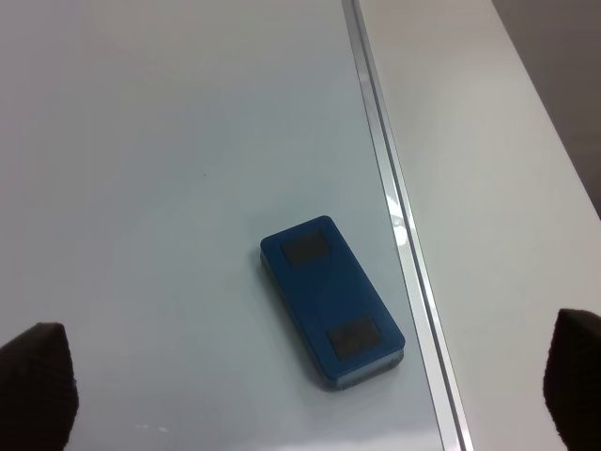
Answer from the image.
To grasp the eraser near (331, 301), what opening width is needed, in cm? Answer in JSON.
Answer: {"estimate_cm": 5.7}
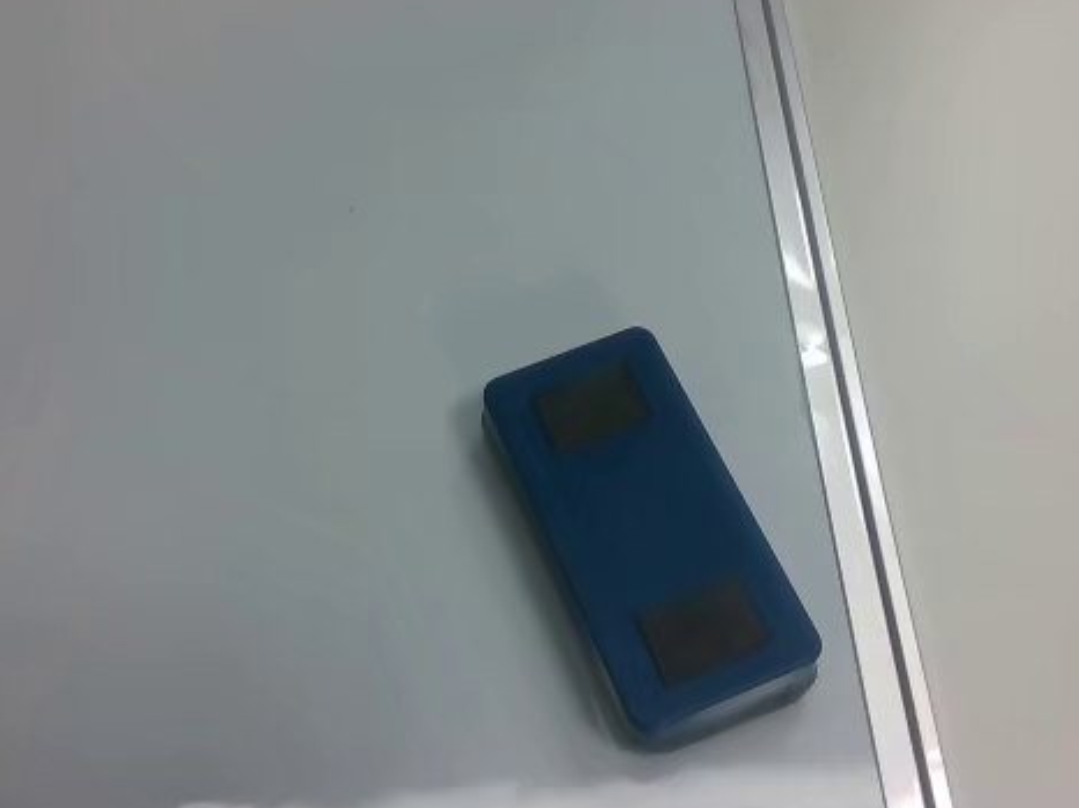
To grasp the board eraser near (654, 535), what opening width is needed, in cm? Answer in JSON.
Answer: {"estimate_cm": 5.6}
